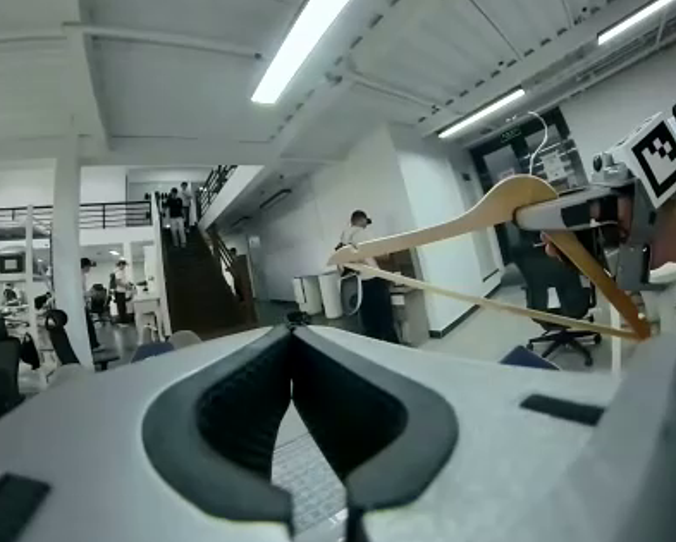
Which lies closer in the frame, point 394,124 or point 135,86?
point 135,86

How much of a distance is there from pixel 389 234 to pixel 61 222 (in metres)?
3.688

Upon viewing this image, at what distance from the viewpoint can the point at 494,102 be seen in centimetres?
234.5

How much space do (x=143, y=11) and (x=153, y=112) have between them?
1129mm

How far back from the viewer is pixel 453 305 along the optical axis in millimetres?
3447

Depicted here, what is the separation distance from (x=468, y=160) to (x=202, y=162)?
4.566 meters

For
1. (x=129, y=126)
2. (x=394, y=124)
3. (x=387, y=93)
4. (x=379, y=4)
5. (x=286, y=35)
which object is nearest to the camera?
(x=286, y=35)

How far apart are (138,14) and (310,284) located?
13.156 feet

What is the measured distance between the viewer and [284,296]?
18.251 ft

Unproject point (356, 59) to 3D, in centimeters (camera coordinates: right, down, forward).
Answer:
(22.5, -162.7, 162.6)

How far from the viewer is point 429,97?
2.672m

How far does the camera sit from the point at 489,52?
193.3 cm

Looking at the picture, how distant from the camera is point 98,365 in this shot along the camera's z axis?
5.897 ft

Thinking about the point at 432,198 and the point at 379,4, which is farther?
the point at 432,198

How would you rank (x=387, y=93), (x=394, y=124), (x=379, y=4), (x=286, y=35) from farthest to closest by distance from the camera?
(x=394, y=124)
(x=387, y=93)
(x=379, y=4)
(x=286, y=35)

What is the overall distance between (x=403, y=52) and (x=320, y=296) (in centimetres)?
360.4

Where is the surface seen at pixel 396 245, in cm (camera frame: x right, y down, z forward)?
(7.1, -3.0, 31.8)

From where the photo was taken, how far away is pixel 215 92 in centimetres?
169.0

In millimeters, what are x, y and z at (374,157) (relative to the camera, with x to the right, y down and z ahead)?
(525, -1482, 3269)

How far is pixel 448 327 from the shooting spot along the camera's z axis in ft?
10.847

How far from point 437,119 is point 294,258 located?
3483 mm

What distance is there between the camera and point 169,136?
7.012ft
